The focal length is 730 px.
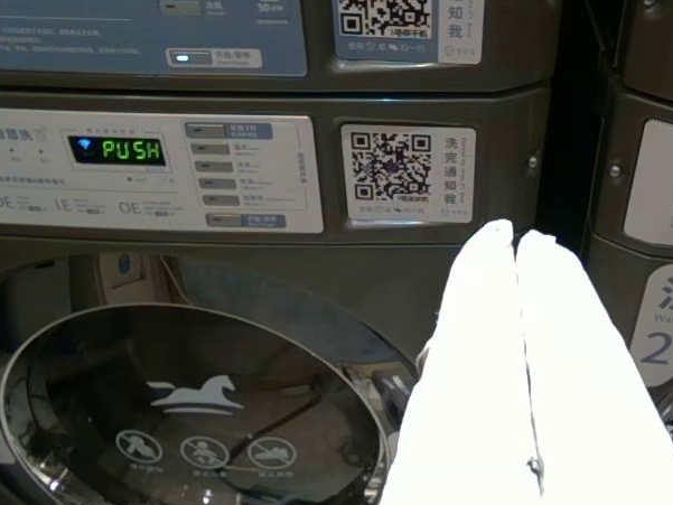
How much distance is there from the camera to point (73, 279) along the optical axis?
0.697m

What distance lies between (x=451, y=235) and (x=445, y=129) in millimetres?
99

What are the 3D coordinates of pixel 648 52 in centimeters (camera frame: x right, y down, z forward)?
(21.8, -14.1, 49.8)

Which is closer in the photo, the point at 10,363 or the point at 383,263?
the point at 383,263

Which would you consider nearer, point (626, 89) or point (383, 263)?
point (626, 89)

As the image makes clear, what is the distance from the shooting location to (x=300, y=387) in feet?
2.499

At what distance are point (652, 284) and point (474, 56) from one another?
252 millimetres

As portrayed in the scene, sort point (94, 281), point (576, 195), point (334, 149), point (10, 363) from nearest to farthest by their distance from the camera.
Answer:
1. point (334, 149)
2. point (576, 195)
3. point (94, 281)
4. point (10, 363)

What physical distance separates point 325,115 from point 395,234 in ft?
0.391

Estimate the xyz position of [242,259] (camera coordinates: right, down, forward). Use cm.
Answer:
(-7.8, 0.6, 64.3)

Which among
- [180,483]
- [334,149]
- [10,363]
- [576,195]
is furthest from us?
[180,483]

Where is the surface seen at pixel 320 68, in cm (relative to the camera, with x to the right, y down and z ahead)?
(-1.0, -12.7, 52.7)

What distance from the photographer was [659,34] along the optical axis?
1.595 feet

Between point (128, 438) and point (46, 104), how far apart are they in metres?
0.427

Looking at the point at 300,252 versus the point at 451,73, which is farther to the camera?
the point at 300,252

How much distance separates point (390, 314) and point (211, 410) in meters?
0.254

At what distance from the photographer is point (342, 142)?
565 millimetres

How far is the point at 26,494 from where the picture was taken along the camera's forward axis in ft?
3.060

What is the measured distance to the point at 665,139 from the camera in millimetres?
519

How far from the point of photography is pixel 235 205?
0.607 metres

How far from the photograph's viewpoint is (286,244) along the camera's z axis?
2.059 feet

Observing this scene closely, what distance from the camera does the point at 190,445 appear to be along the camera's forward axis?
844mm

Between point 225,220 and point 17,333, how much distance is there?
288 millimetres
